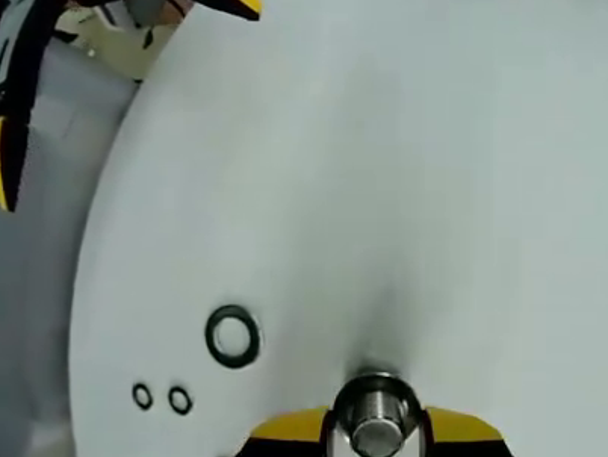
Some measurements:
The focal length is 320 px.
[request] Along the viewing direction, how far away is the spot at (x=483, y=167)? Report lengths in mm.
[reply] 159 mm
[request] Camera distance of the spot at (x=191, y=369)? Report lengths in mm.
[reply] 169 mm
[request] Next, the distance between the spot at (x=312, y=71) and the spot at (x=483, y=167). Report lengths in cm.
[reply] 12.3 cm
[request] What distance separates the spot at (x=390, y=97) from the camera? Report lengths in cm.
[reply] 17.9 cm
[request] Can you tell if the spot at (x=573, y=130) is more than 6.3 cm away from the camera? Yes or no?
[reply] yes
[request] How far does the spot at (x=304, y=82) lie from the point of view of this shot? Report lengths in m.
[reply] 0.194 m
